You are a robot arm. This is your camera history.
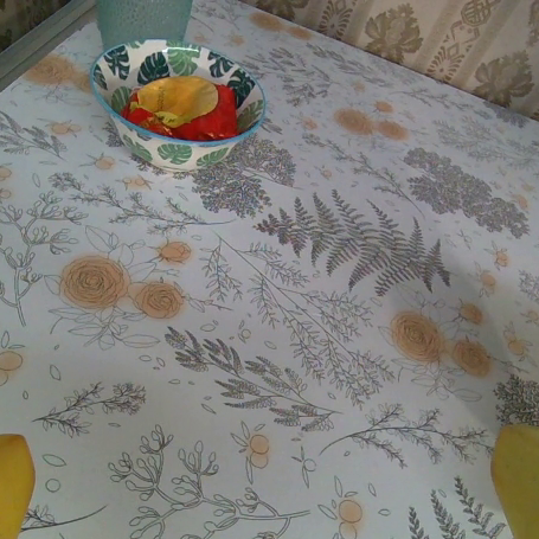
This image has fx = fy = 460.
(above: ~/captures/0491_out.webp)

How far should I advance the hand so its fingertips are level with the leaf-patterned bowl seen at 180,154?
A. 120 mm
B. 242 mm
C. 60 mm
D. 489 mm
B
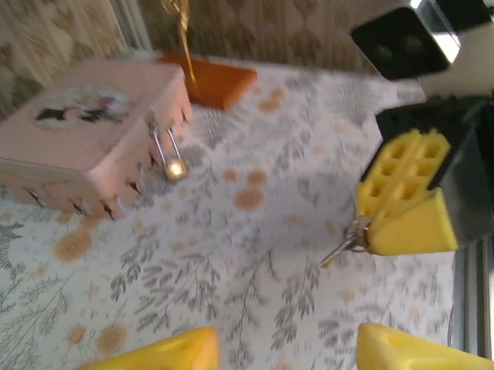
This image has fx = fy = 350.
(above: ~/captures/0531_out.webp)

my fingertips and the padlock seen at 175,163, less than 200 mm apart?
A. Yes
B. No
B
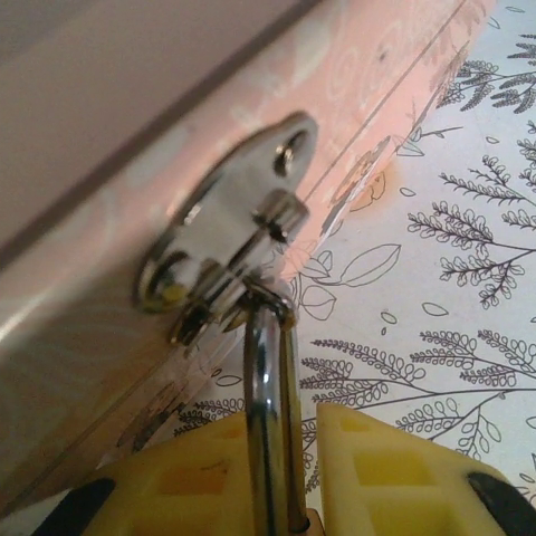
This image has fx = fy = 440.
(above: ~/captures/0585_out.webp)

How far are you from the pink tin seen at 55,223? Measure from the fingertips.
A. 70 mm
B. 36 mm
A
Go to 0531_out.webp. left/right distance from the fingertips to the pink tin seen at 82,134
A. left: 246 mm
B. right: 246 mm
A
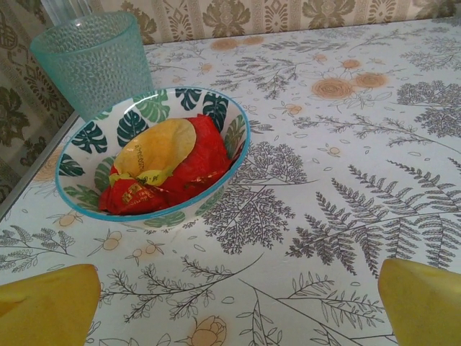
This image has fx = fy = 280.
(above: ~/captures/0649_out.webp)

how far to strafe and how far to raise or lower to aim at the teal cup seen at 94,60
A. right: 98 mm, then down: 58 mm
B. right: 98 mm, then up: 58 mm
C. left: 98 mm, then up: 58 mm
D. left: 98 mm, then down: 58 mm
C
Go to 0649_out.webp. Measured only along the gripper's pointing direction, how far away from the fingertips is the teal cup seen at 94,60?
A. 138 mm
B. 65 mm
A
